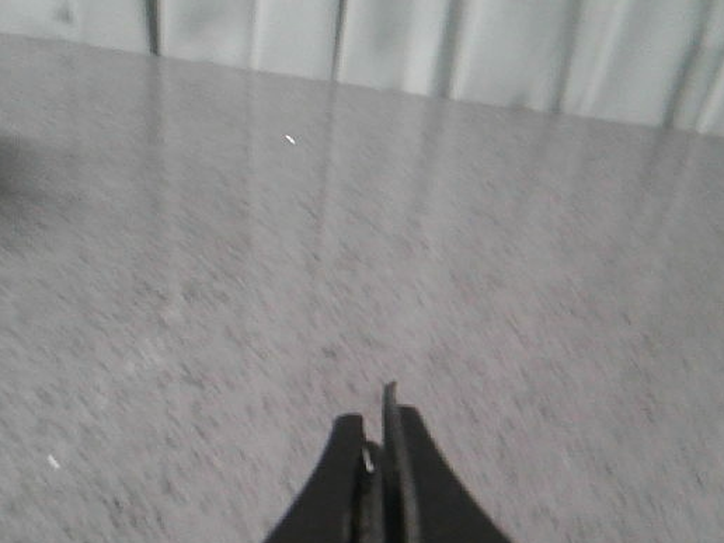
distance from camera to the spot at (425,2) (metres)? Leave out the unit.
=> 0.694
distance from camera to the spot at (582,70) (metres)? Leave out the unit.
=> 0.717
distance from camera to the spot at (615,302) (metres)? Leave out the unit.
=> 0.388
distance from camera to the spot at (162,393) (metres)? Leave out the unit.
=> 0.280
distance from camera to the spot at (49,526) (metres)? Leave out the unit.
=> 0.221
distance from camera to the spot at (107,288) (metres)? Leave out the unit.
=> 0.343
